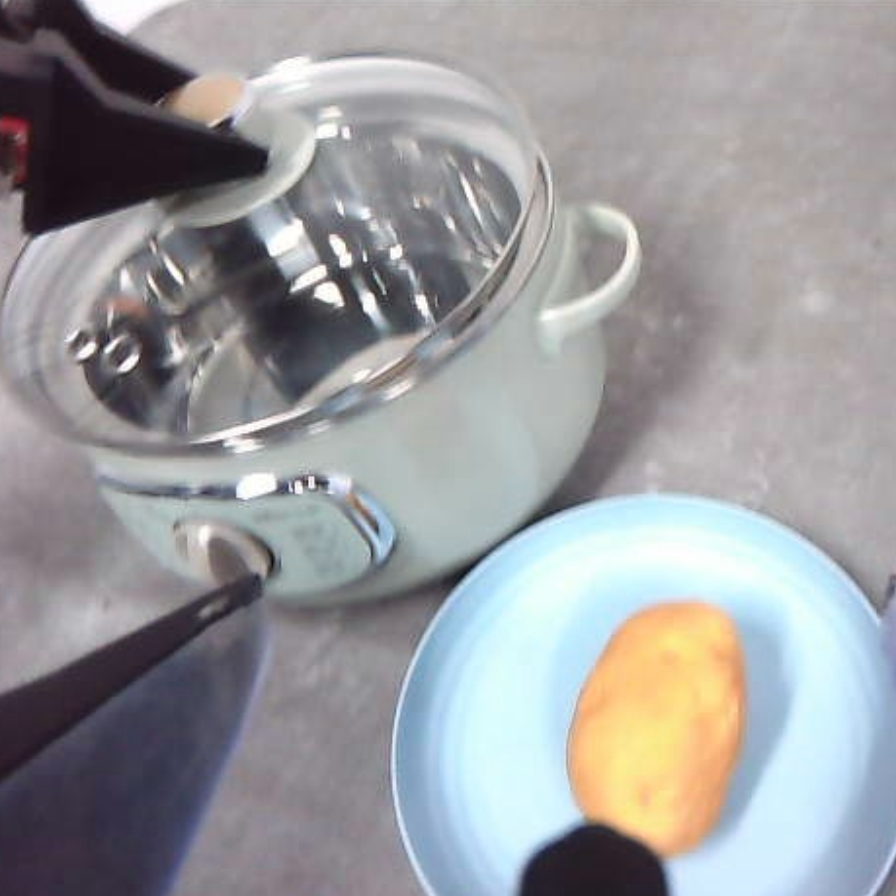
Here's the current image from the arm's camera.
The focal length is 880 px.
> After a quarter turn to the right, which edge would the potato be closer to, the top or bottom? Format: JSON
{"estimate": "bottom"}
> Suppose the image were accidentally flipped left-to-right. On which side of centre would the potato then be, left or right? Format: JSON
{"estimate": "left"}
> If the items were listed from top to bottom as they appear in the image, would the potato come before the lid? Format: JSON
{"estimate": "no"}
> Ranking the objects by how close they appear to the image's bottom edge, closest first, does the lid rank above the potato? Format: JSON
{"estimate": "no"}
